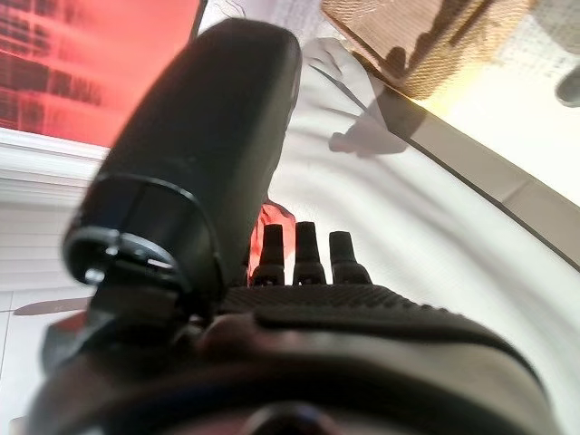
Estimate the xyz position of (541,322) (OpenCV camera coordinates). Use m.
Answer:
(0.254, 0.099, 0.254)

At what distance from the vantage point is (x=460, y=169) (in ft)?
1.38

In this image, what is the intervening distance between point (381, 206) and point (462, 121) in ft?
1.62

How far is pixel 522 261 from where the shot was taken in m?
0.31

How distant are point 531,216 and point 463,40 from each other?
1.138ft

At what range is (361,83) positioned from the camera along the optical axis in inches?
22.26

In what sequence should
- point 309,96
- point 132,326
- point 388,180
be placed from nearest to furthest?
1. point 132,326
2. point 388,180
3. point 309,96

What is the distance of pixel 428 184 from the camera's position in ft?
1.26

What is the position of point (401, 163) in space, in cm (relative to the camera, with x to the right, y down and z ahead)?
(19.7, -7.7, 40.9)

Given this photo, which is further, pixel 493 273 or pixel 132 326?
pixel 493 273

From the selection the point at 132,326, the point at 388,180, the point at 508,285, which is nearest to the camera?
the point at 132,326

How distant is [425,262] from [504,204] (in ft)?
0.58

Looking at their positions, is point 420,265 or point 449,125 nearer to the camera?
point 420,265

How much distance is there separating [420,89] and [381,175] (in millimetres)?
288

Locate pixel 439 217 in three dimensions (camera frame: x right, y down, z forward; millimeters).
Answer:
(214, 2, 345)

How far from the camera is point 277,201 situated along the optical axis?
439 mm

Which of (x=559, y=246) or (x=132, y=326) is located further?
(x=559, y=246)

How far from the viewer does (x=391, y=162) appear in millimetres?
409

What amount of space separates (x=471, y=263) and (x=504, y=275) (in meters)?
0.03

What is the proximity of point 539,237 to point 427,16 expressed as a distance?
0.46m

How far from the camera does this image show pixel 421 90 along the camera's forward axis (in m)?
0.56

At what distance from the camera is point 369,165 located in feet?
1.33

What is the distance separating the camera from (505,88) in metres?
0.61
